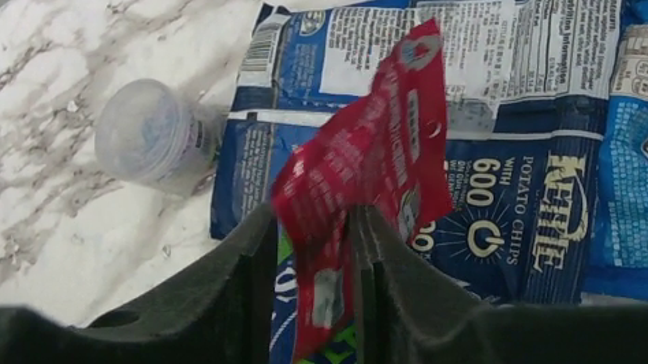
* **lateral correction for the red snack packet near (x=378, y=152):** right
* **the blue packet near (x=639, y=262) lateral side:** right
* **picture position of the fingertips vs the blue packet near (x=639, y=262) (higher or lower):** higher
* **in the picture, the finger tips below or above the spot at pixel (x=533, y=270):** above
